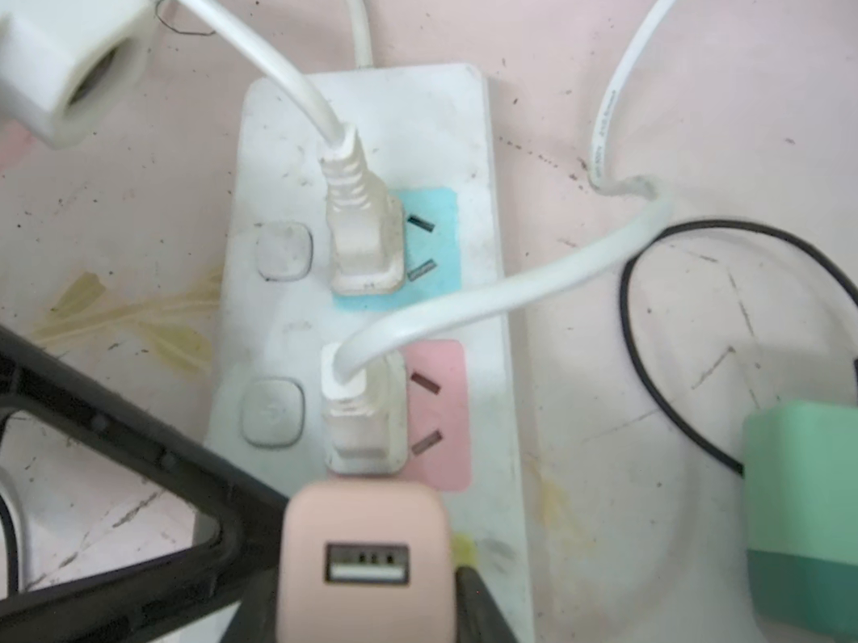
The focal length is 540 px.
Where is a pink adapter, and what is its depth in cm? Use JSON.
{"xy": [362, 535], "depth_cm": 8.5}
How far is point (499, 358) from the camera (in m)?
0.139
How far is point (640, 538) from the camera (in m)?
0.143
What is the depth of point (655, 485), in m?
0.146
